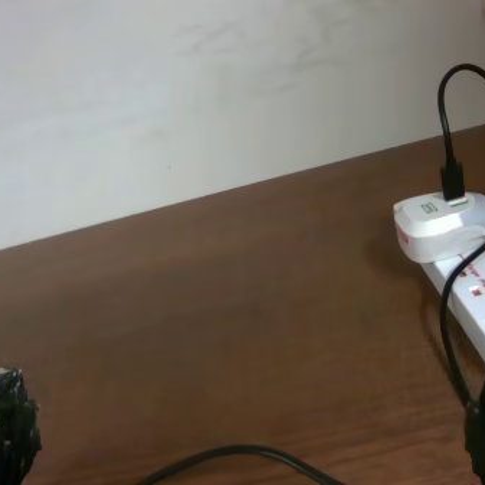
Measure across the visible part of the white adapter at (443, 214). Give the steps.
Actual span ≈ 5.1 cm
Edge pixels: (439, 193), (452, 255)
Apparent span = √((452 − 439)² + (255 − 193)²) = 63 px
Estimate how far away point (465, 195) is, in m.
0.359
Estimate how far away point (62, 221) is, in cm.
63.7
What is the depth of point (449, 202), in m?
0.359
